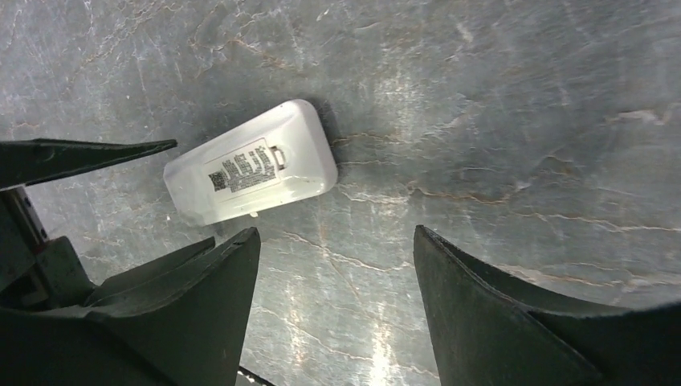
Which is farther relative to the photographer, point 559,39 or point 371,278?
point 371,278

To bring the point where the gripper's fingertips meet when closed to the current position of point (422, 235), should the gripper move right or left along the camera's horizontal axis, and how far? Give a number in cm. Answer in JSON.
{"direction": "right", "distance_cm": 3.3}

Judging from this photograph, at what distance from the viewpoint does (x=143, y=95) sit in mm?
248

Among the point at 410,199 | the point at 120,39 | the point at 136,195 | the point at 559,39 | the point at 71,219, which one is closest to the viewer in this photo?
the point at 559,39

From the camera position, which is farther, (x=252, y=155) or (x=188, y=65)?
(x=188, y=65)

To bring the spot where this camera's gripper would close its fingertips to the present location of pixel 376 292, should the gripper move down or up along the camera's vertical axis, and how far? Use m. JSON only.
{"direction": "down", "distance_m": 0.039}

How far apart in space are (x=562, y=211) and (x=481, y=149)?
0.040 metres

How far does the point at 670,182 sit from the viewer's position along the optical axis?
11.8cm

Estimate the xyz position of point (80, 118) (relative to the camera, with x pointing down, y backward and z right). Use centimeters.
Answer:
(-6.6, -30.3, -22.8)

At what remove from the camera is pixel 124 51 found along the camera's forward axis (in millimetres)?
244

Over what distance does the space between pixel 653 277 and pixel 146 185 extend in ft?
1.044

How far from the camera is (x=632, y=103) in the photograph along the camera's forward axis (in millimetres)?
117

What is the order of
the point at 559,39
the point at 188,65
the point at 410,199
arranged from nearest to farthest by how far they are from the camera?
the point at 559,39
the point at 410,199
the point at 188,65

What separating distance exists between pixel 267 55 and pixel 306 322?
0.170m

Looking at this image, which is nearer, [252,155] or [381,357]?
[252,155]

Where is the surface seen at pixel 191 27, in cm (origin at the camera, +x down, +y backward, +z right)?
(-9.9, -20.6, -8.8)

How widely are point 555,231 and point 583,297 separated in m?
0.031

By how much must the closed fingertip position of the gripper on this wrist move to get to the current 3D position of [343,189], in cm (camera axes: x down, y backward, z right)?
(-2.0, -3.8, 0.4)

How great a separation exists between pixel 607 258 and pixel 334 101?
0.135 metres

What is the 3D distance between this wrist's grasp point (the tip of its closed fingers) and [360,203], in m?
0.039

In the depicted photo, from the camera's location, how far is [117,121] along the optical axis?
0.906 feet

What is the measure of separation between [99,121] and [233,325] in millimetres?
264

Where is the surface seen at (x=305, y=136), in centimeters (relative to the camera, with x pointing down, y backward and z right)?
(-2.8, -16.8, -1.6)

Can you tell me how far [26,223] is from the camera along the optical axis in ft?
0.574

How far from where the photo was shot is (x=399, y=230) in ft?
0.581

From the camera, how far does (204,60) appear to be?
209 millimetres

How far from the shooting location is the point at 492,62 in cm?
13.4
